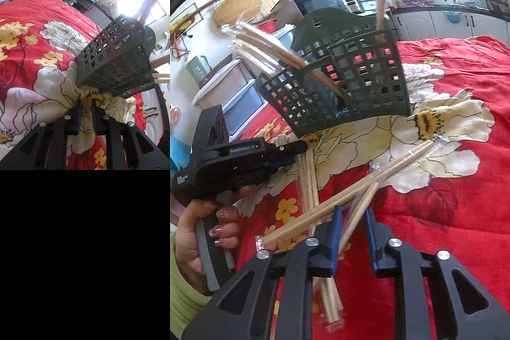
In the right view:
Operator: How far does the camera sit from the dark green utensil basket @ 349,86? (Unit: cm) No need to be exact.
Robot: 16
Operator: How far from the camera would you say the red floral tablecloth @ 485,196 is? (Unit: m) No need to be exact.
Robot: 0.08
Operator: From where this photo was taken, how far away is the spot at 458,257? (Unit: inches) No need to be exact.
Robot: 3
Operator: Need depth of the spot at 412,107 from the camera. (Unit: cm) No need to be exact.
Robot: 17
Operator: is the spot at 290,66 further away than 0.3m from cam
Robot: no
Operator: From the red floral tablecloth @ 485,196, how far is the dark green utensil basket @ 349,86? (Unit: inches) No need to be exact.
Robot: 6
